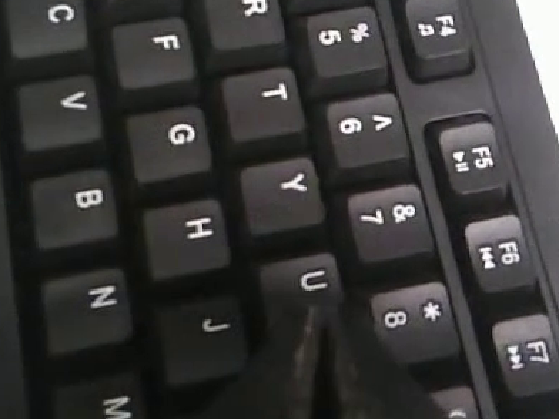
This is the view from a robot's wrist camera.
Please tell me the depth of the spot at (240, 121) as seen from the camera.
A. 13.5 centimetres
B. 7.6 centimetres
A
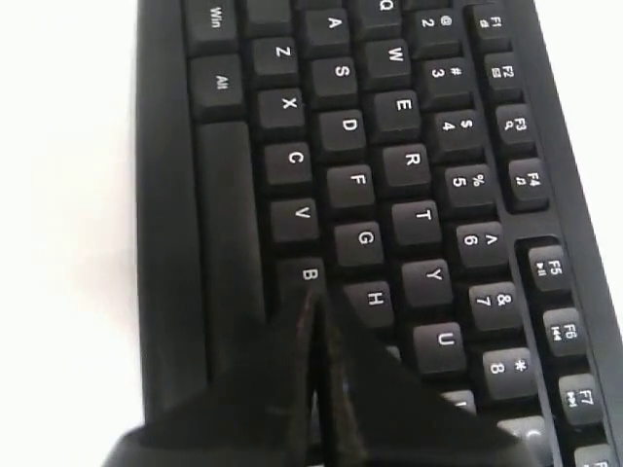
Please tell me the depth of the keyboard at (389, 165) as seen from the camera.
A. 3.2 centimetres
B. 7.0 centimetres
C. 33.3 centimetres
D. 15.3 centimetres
D
